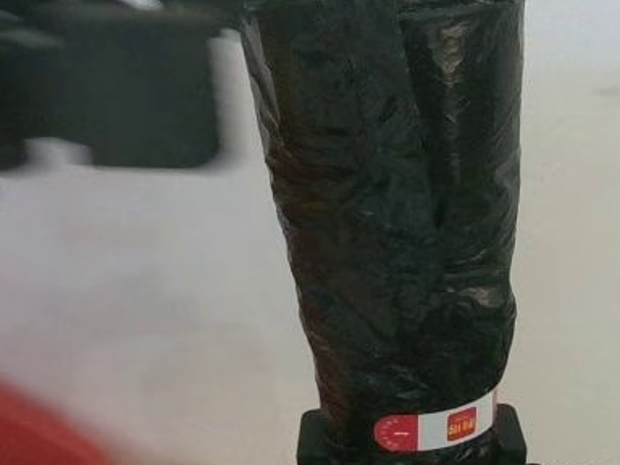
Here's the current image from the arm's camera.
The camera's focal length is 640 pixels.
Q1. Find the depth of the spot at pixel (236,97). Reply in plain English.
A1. Roughly 11.9 in.

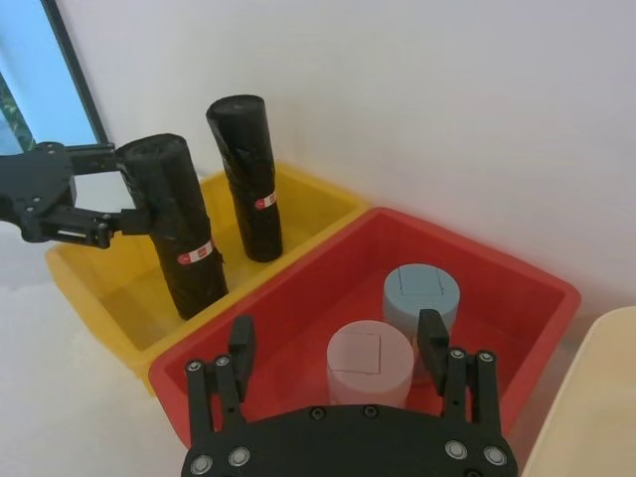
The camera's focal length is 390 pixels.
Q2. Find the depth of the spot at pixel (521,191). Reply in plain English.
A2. Roughly 11.2 in.

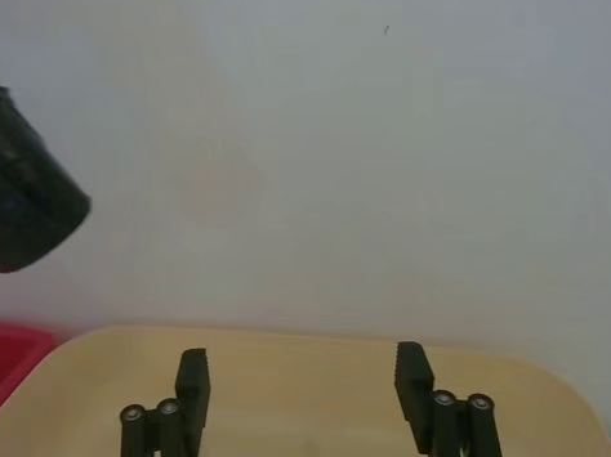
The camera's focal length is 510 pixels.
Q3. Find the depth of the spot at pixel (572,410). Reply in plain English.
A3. Roughly 12.4 in.

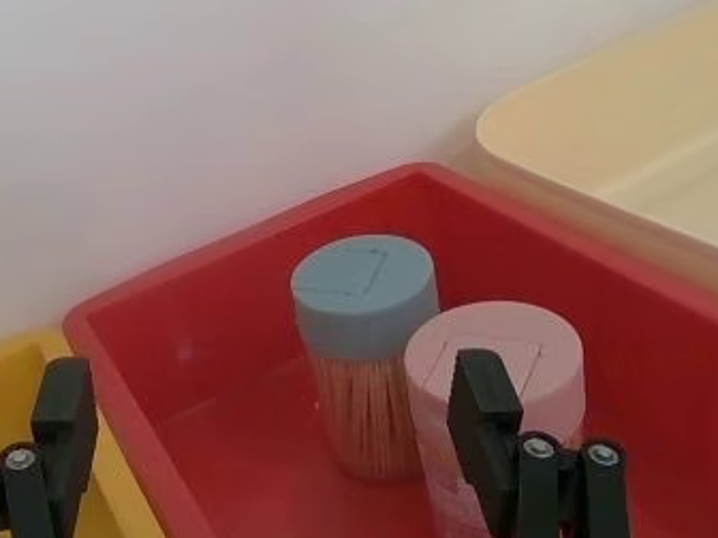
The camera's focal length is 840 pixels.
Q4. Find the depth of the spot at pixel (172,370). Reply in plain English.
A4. Roughly 14.0 in.

